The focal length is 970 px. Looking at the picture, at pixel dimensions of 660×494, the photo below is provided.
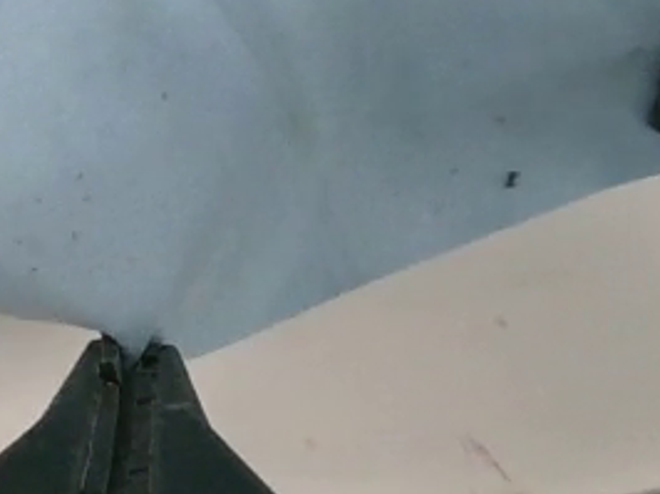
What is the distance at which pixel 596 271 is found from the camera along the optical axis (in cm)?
20.8

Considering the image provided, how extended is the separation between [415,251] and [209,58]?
2.25 inches

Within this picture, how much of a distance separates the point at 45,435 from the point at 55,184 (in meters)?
0.075

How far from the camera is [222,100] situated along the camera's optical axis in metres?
0.168

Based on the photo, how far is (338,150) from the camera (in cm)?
17.8

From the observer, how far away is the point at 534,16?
0.575ft

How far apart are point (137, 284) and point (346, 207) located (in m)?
0.041

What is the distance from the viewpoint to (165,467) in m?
0.092

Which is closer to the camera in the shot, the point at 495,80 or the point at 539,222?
the point at 495,80

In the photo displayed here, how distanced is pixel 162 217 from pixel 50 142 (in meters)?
0.024

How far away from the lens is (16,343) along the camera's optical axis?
0.179 meters

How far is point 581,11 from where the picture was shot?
0.177 meters

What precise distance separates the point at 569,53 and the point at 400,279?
0.052 m

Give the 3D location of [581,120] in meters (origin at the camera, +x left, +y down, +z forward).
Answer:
(-0.046, -0.023, 0.188)

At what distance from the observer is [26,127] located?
16.0cm

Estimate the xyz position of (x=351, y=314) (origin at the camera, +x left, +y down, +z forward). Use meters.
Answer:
(-0.004, 0.013, 0.196)

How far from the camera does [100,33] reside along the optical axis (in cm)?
15.8

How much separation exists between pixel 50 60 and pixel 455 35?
0.070m

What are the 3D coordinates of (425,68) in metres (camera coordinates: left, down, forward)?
(-0.016, -0.031, 0.175)
